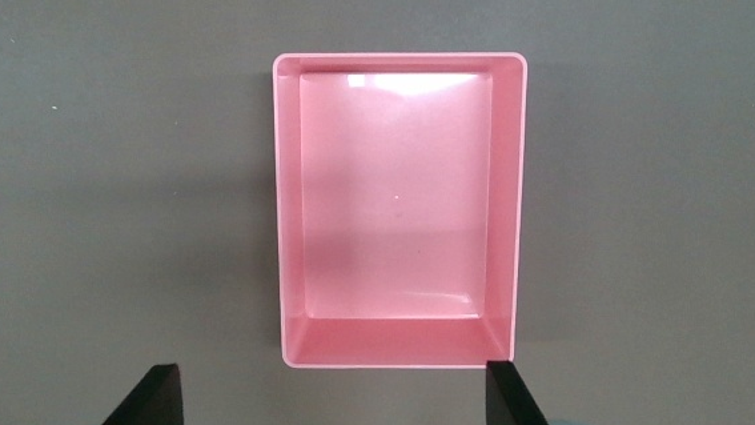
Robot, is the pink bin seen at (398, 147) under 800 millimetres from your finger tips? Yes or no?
Yes.
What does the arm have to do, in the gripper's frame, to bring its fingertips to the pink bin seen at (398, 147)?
Right: 51 millimetres, up: 51 millimetres, forward: 441 millimetres.
